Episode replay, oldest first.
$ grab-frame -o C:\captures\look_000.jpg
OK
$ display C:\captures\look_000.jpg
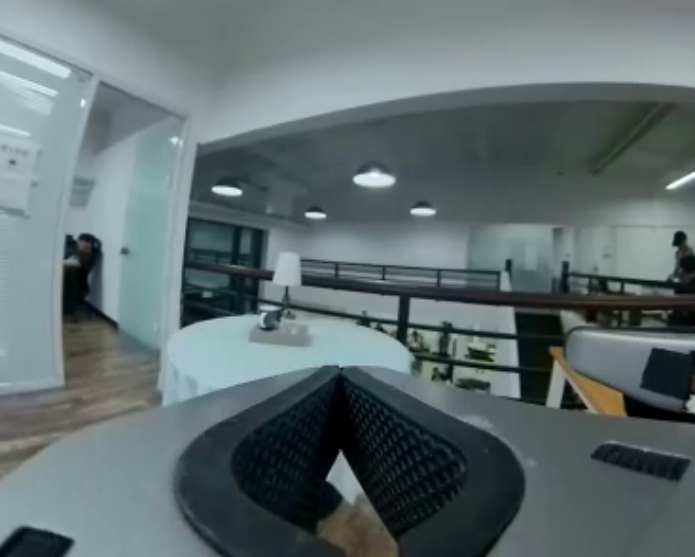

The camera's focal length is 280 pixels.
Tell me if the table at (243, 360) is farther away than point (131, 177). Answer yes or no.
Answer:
no
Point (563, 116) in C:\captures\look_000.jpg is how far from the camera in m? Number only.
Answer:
2.85
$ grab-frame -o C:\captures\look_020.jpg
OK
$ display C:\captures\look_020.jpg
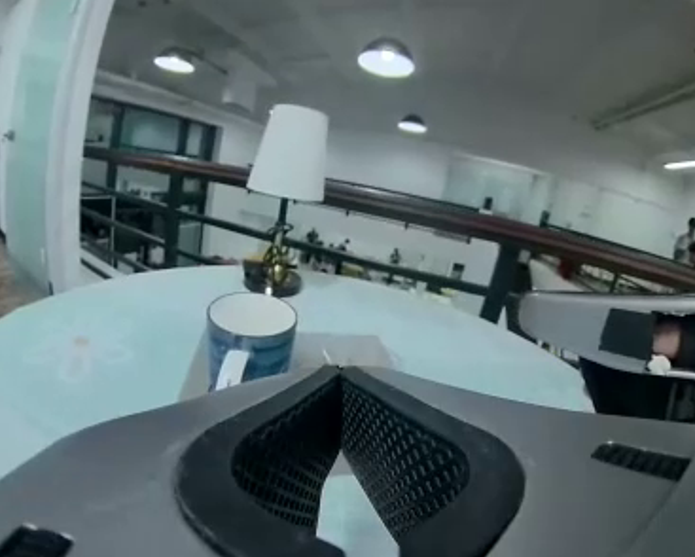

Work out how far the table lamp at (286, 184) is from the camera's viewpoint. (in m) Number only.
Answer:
0.49
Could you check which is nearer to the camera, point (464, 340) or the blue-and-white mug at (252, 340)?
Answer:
blue-and-white mug at (252, 340)
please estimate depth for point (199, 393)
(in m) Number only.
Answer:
0.24
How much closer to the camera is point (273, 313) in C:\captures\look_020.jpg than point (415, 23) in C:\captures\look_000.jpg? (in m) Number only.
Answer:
1.18
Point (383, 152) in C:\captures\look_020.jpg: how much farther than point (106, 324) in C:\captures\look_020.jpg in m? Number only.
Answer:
4.66
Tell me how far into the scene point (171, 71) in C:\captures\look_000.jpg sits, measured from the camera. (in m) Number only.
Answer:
1.84
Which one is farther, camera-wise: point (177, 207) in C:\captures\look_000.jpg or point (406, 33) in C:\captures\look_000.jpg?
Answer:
point (177, 207) in C:\captures\look_000.jpg
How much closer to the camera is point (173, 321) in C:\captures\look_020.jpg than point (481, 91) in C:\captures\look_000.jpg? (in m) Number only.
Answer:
0.93
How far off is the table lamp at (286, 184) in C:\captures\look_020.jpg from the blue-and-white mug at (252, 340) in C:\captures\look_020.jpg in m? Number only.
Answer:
0.35
